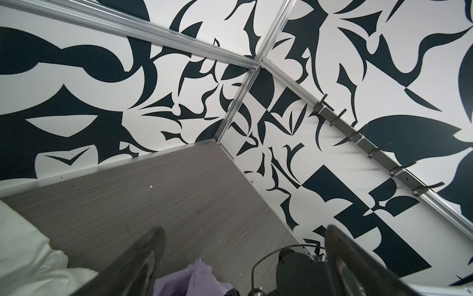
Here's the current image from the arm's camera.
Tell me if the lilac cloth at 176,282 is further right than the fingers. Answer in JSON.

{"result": false}

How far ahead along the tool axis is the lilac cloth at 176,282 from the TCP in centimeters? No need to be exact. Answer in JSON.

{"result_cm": 14}

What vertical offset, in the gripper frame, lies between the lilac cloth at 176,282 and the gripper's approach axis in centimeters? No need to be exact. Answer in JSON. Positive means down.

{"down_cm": 35}

